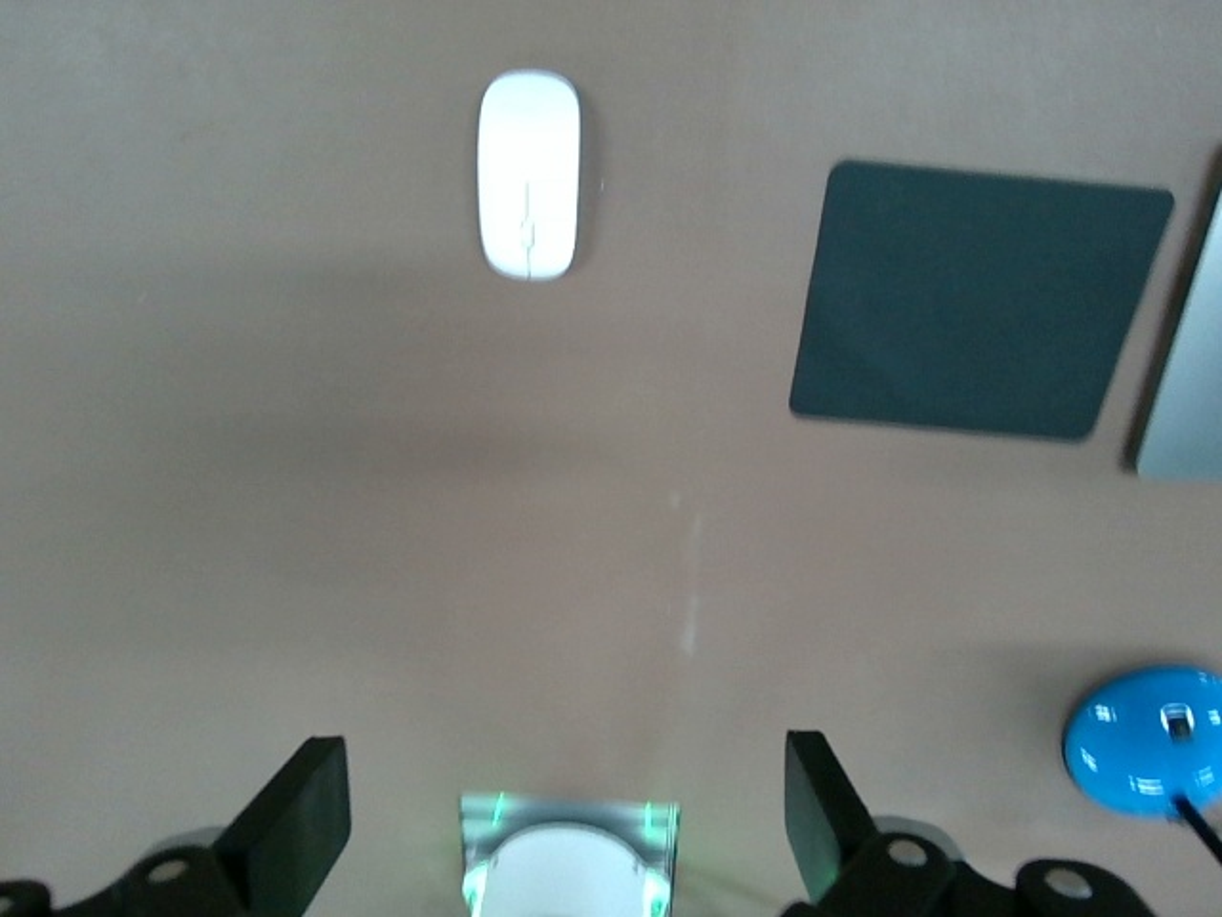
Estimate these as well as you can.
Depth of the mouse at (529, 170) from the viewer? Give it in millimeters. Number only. 424
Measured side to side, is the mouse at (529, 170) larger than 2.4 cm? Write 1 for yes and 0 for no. 1
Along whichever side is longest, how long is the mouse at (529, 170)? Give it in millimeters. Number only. 116
